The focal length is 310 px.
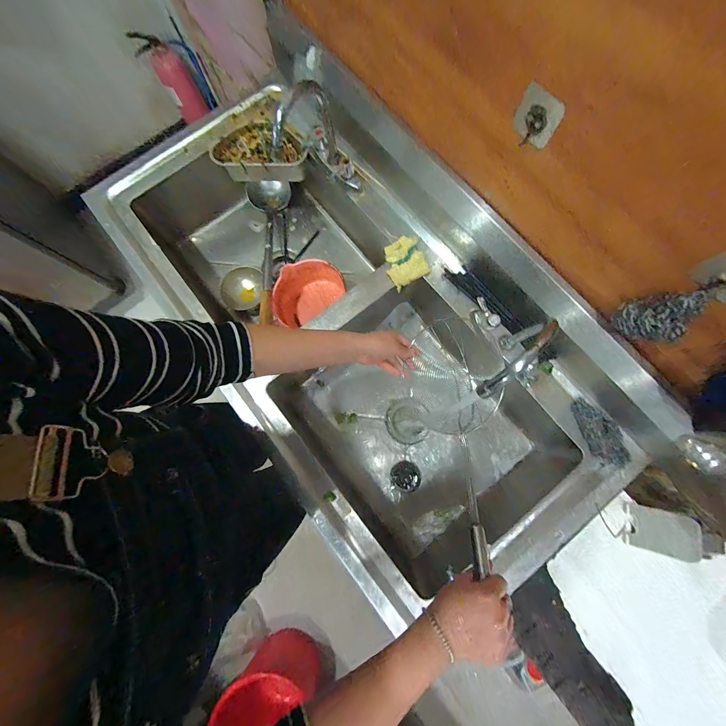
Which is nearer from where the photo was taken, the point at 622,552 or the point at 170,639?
the point at 170,639

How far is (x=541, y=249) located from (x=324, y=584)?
1.32 meters

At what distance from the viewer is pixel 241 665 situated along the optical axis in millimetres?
1050

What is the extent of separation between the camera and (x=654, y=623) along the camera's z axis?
528mm

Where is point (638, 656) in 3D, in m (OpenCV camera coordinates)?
(0.460, 0.490, 0.515)

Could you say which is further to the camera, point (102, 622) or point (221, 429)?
point (221, 429)

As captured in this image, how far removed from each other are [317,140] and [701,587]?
1.09 m

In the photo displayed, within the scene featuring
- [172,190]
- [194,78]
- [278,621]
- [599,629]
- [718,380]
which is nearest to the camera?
[718,380]

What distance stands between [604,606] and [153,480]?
2.600 ft

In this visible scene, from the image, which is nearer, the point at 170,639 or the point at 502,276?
the point at 170,639

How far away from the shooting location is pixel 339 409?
780mm

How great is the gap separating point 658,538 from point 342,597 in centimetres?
103.1

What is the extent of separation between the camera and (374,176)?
67.9 centimetres

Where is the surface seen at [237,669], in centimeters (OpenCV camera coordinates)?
(-42.5, 103.7, 104.1)

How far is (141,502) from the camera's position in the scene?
1.581 ft

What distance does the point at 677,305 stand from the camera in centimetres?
36.7

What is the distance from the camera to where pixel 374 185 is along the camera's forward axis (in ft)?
2.24

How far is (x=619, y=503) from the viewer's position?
21.54 inches

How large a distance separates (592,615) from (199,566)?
659mm

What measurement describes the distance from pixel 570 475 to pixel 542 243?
0.42m

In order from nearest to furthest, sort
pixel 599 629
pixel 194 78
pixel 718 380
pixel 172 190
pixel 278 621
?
pixel 718 380, pixel 599 629, pixel 172 190, pixel 278 621, pixel 194 78

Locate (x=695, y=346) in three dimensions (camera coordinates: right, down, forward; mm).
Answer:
(436, -21, 404)

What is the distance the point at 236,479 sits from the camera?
556mm
